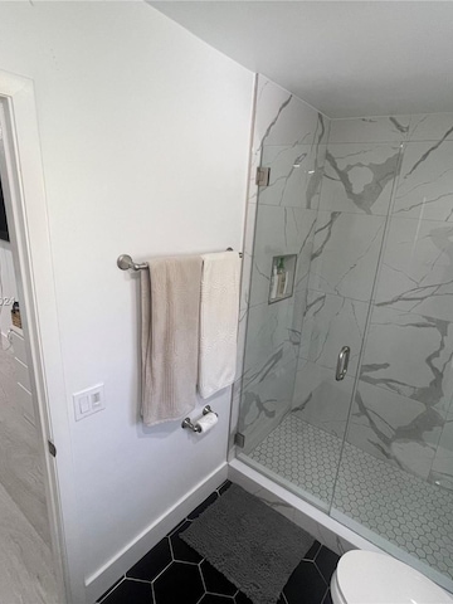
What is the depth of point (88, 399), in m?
1.167
